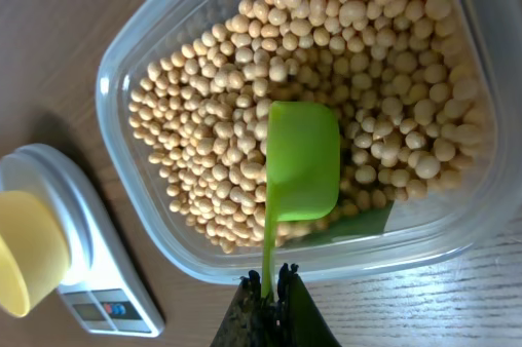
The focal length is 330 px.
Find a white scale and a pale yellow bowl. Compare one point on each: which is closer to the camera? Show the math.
White scale: at (103, 293), depth ≈ 33.3 cm
Pale yellow bowl: at (7, 230), depth ≈ 25.9 cm
Compare the depths: 25.9 < 33.3
Answer: pale yellow bowl
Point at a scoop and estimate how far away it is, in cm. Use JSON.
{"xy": [303, 128], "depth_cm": 10.8}
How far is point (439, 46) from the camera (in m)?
0.10
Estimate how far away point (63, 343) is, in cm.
51.2
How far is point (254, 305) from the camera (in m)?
0.08
